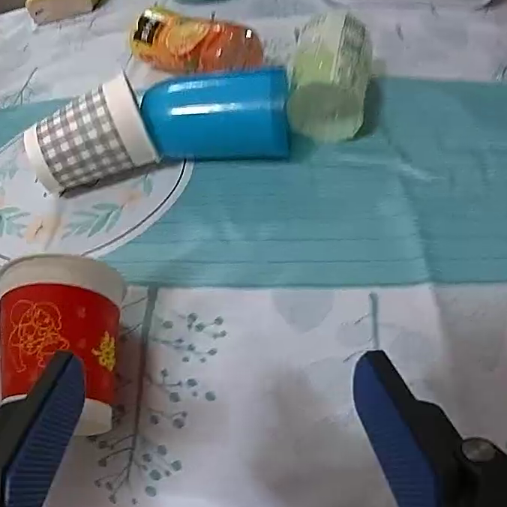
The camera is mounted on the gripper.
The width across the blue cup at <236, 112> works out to 0.060 metres.
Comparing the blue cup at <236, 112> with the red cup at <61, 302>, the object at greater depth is the blue cup.
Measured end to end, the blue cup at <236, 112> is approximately 0.097 metres.
